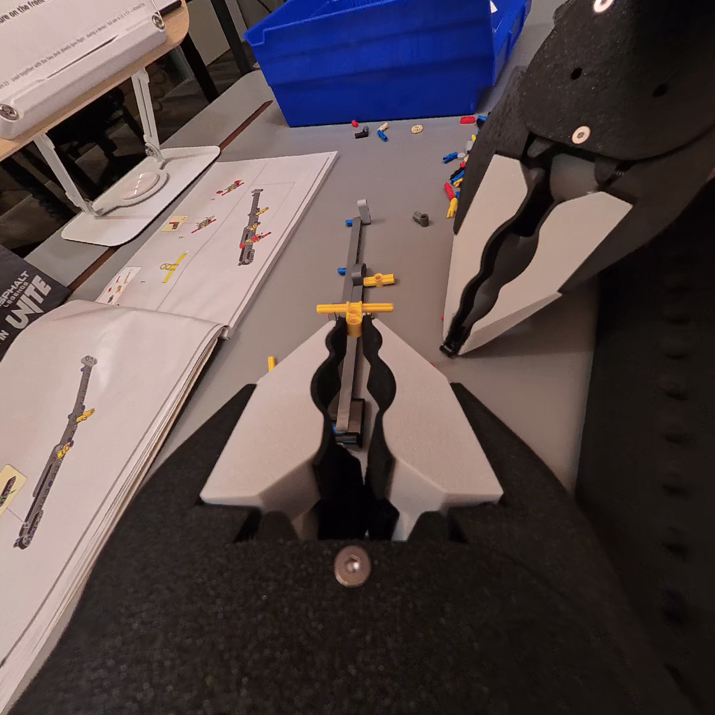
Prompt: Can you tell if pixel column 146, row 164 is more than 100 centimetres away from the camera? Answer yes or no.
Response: no

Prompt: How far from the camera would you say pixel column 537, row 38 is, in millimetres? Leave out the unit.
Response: 399

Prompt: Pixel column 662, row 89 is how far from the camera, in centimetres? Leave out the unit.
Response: 10.8

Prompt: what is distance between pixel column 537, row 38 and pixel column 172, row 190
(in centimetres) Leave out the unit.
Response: 53.2

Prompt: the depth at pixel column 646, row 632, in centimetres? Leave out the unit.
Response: 10.2

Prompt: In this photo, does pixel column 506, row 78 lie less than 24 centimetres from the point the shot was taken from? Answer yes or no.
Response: no

